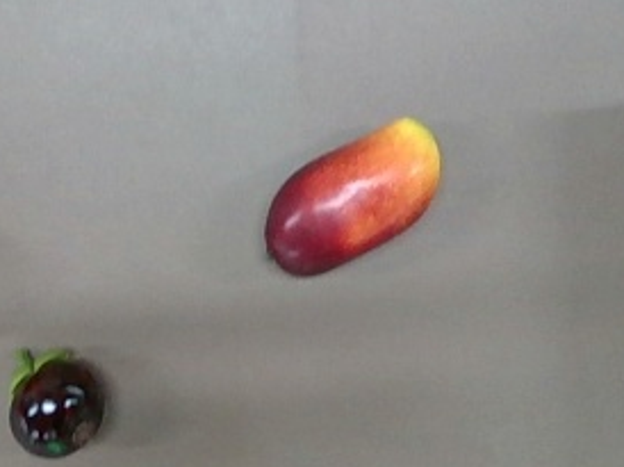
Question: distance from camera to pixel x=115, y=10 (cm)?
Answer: 54.5 cm

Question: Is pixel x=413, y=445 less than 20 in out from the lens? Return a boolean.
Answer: false

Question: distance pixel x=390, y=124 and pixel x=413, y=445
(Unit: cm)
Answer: 21.7 cm

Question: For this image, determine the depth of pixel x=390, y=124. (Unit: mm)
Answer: 544 mm

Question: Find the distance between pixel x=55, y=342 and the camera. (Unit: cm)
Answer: 57.6 cm

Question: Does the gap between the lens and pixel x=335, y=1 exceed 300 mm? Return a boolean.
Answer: true

